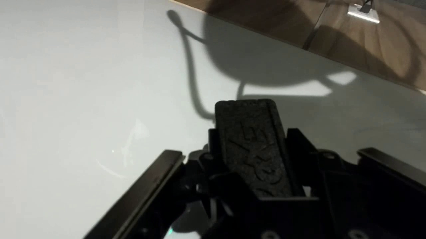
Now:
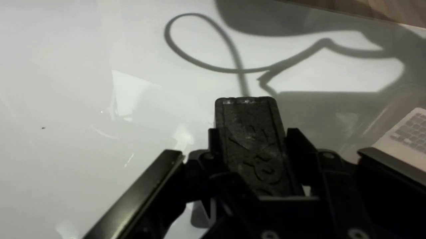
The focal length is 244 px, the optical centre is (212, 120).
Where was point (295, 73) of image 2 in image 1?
hidden
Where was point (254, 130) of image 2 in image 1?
moved
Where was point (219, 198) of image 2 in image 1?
on the gripper
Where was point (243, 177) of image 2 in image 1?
on the gripper
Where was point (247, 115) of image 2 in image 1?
moved
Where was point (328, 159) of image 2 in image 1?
on the gripper
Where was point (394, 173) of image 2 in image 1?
on the gripper
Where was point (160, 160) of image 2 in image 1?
on the gripper
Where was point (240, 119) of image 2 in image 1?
moved
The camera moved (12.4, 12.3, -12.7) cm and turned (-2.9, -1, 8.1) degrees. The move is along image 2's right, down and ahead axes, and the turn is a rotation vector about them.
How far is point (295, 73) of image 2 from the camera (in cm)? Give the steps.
In image 1: hidden, so can't triangulate
Depth ≈ 50.9 cm
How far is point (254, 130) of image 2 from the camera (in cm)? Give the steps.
In image 1: it moved, so can't triangulate
Depth ≈ 16.0 cm
